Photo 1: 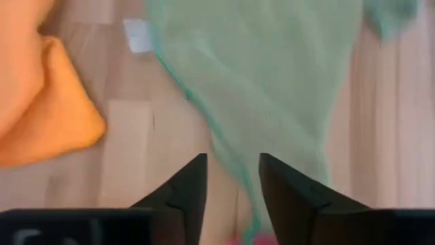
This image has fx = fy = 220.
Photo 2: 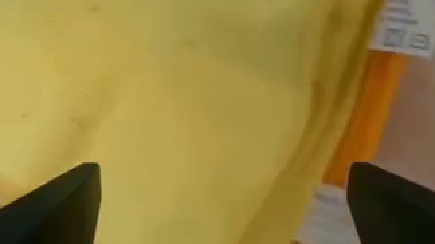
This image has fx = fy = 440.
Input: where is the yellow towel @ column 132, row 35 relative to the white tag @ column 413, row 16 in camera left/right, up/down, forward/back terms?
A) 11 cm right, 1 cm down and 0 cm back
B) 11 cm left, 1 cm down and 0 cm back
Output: B) 11 cm left, 1 cm down and 0 cm back
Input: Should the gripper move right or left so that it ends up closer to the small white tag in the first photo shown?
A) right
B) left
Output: B) left
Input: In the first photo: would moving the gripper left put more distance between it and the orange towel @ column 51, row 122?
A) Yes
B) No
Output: B) No
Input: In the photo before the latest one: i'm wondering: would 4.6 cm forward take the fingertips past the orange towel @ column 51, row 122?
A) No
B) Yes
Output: A) No
